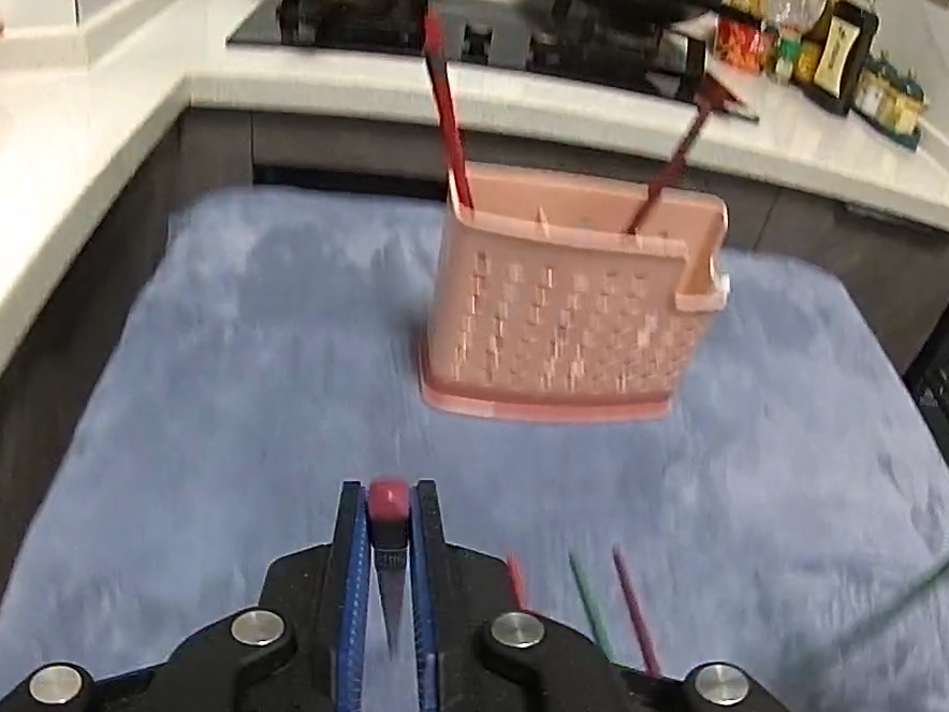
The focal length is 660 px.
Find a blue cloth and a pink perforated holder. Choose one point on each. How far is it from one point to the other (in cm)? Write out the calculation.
Blue cloth: at (789, 495), depth ≈ 39.6 cm
Pink perforated holder: at (556, 316), depth ≈ 38.2 cm
Difference in the image plane ≈ 22.4 cm
Depth difference = 39.6 − 38.2 = 1.4 cm
Straight-line distance = √(difference in the image plane² + depth difference²) = √(22.4² + 1.4²) = 22.4 cm
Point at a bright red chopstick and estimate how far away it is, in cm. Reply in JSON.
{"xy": [645, 641], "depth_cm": 31.5}
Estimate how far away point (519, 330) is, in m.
0.391
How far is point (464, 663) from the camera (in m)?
0.077
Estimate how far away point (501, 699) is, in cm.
7.1
